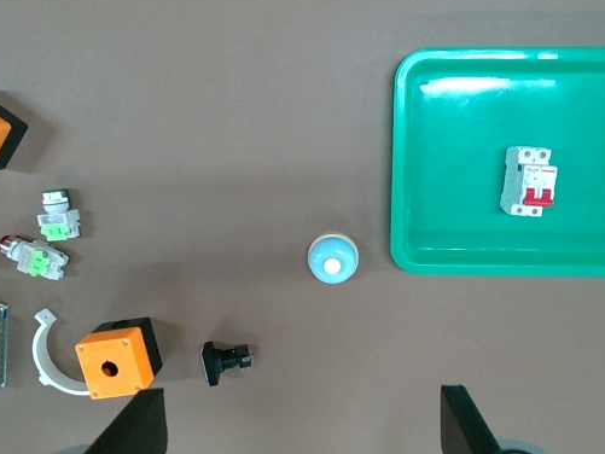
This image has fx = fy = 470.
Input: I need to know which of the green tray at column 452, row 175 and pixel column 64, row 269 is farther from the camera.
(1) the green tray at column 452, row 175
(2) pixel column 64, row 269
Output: 2
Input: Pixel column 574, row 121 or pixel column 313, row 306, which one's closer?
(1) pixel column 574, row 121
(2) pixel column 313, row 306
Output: 1
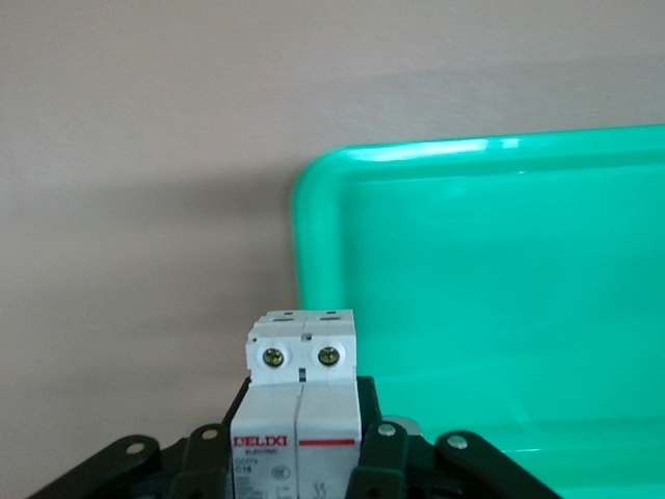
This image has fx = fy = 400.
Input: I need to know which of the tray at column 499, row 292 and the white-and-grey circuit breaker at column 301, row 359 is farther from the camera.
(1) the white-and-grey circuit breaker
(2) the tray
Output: 2
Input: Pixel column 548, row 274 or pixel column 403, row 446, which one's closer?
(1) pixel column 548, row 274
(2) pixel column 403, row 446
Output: 2
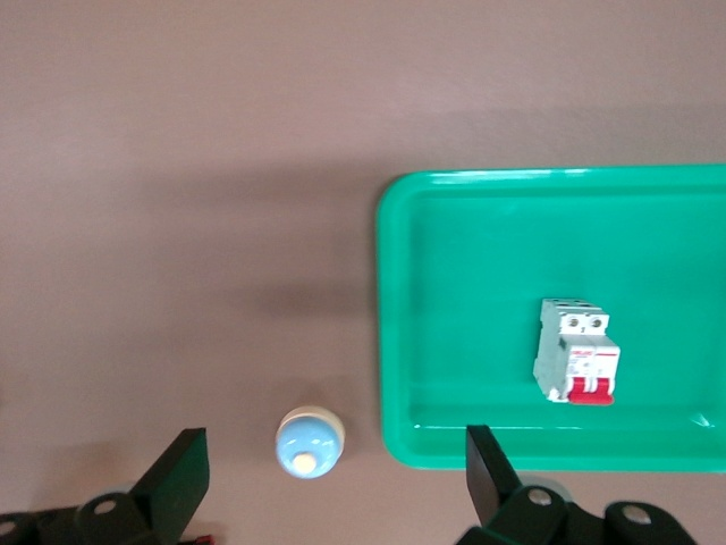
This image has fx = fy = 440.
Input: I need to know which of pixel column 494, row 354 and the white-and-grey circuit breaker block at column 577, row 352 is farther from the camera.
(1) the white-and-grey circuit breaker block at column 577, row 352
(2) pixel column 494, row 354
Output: 2
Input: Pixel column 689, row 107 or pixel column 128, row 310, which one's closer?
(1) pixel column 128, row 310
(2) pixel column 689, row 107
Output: 2
